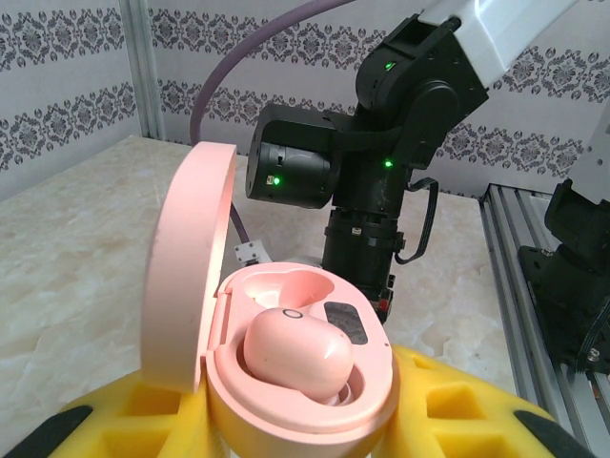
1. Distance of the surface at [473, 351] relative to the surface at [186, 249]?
38.9 cm
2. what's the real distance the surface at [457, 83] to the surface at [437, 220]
37.2 cm
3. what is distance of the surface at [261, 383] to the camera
7.0 cm
